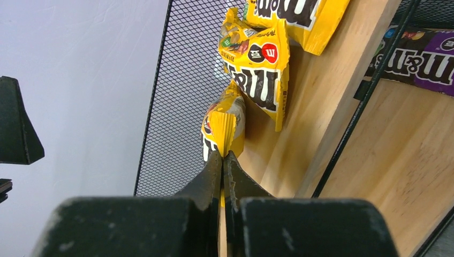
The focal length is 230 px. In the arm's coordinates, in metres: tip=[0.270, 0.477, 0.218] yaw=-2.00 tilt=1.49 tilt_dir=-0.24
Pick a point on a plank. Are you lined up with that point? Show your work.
Plank: pixel (276, 158)
Going straight down, the gripper lands at: (271, 162)
Offset right in the picture ≈ 0.006 m
Offset up in the picture ≈ 0.002 m
Picture right, in the arm's axes = (cos(yaw), sin(yaw)) = (cos(-2.00), sin(-2.00)) = (-0.416, -0.909)
Picture up, in the arm's axes = (-sin(yaw), cos(yaw)) = (0.909, -0.416)
Move = offset right * picture right + offset up * picture up = 0.006 * (-0.416, -0.909) + 0.002 * (0.909, -0.416) = (-0.001, -0.006) m
Target = tip + move = (0.270, 0.477) + (-0.001, -0.006) = (0.269, 0.471) m
Distance to move = sqrt((-0.001)^2 + (-0.006)^2) = 0.006 m
Lined up (within 0.02 m)? 0.006 < 0.02, so yes
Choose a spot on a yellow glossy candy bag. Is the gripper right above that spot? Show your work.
Yellow glossy candy bag: pixel (312, 16)
Going straight down, the gripper lands at: (271, 162)
Offset right in the picture ≈ 0.075 m
Offset up in the picture ≈ 0.054 m
Picture right, in the arm's axes = (cos(yaw), sin(yaw)) = (cos(-2.00), sin(-2.00)) = (-0.416, -0.909)
Picture up, in the arm's axes = (-sin(yaw), cos(yaw)) = (0.909, -0.416)
Move = offset right * picture right + offset up * picture up = 0.075 * (-0.416, -0.909) + 0.054 * (0.909, -0.416) = (0.018, -0.091) m
Target = tip + move = (0.270, 0.477) + (0.018, -0.091) = (0.288, 0.386) m
Distance to move = sqrt(0.018^2 + (-0.091)^2) = 0.093 m
Lined up (within 0.02 m)? 0.093 >= 0.02, so no
